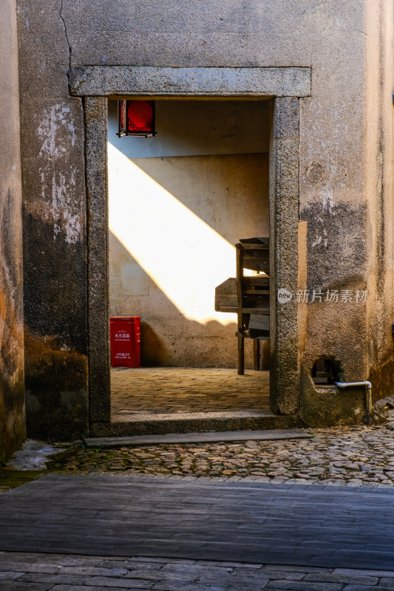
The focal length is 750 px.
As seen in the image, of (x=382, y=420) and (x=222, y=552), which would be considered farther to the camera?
(x=382, y=420)

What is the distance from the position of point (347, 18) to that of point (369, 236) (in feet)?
6.20

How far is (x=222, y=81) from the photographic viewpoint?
20.7ft

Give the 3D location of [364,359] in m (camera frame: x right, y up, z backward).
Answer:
(1.50, -0.57, -6.70)

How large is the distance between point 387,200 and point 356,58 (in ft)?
4.90

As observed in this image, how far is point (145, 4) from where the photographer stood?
20.5 feet

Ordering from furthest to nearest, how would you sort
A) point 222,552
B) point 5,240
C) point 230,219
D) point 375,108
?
point 230,219, point 375,108, point 5,240, point 222,552

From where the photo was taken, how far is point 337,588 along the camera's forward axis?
10.5 feet

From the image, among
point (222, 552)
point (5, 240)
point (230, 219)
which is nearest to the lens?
point (222, 552)

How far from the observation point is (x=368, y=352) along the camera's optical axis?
678 cm

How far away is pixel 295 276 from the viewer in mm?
6508

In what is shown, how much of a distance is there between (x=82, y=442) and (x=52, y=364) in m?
0.69

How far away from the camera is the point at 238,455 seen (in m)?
5.70

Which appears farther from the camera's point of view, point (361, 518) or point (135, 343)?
point (135, 343)

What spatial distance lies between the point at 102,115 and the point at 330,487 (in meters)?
3.48

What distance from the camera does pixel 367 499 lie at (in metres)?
4.50

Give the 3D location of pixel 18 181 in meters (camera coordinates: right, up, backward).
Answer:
(-1.46, 0.93, -6.11)

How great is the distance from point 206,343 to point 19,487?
5.63 meters

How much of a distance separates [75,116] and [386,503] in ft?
12.8

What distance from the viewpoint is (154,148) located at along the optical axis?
10.6 m

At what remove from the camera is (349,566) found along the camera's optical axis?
3445mm

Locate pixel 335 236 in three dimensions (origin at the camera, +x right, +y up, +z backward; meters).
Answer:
(1.21, 0.52, -6.56)

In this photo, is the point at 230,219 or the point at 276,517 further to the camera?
the point at 230,219
